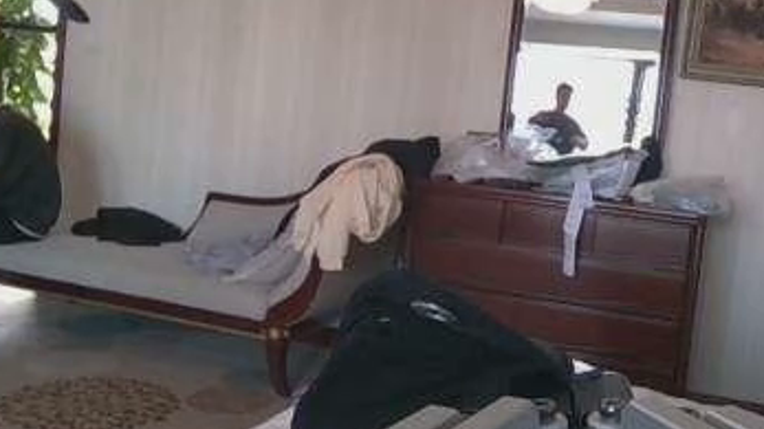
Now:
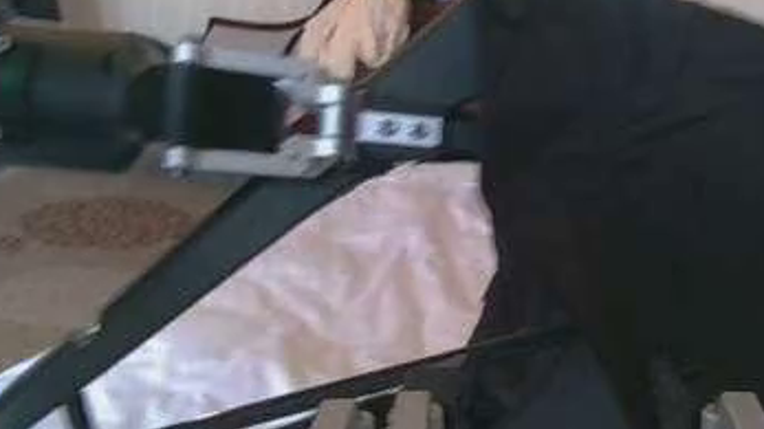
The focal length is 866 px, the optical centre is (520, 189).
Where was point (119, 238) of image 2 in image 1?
[100, 421]
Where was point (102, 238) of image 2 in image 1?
[82, 422]
